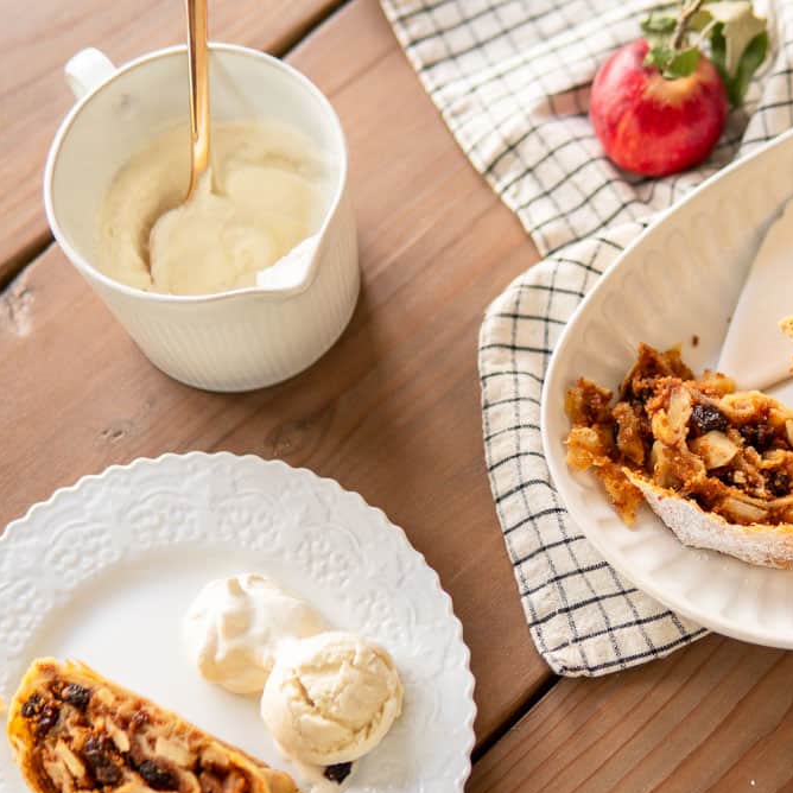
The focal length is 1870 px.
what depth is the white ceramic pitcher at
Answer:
Roughly 72.9 centimeters
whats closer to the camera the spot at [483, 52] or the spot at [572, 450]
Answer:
The spot at [572, 450]
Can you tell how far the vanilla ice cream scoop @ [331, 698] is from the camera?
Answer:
Roughly 70.0 centimeters
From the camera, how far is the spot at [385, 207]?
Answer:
Roughly 83.5 centimeters
